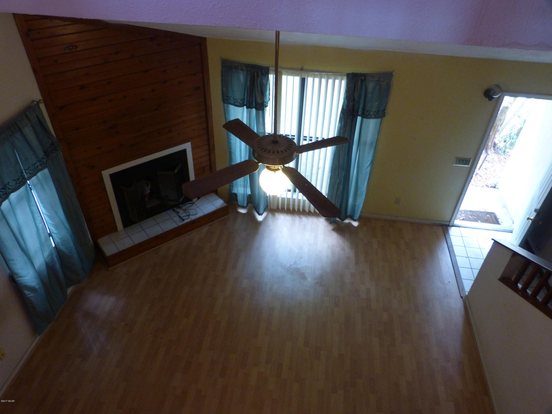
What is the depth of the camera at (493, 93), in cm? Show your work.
Edges: (484, 97), (501, 86)
True size ≈ 21.9 cm
Apparent size = √((501 − 484)² + (97 − 86)²) = 20 px
Focal length ≈ 400 px
Depth = focal length × true size ÷ apparent size = 400 × 21.9 ÷ 20 = 438.0 cm
